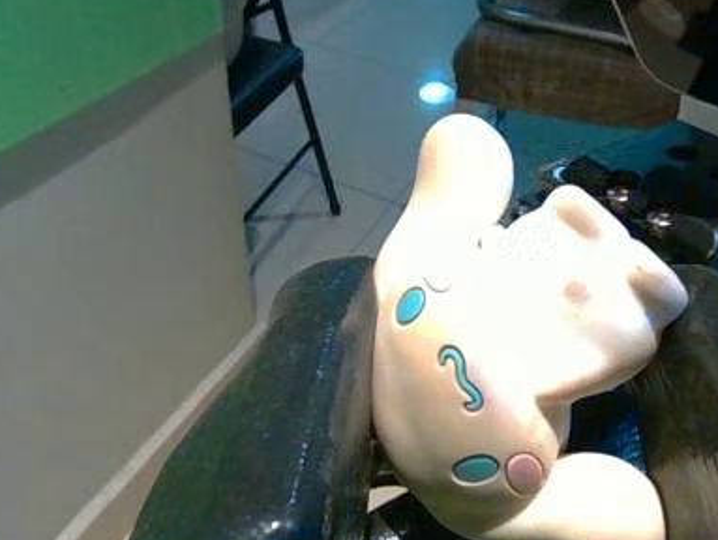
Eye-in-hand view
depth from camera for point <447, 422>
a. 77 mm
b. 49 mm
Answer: a
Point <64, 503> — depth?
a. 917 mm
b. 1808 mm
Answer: a
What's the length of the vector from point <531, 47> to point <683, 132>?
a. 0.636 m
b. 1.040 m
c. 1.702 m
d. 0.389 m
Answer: b
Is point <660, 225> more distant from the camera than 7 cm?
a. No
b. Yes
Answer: b
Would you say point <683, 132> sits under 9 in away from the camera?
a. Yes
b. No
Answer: a
